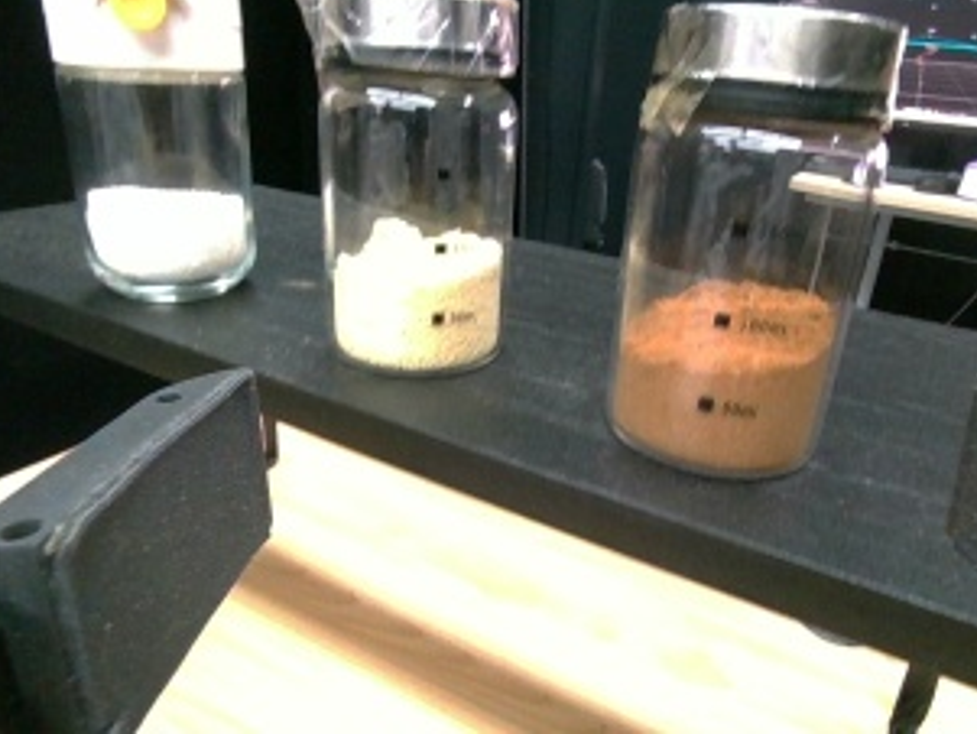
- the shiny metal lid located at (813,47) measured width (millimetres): 15
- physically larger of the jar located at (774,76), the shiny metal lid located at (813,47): jar
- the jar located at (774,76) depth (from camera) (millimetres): 143
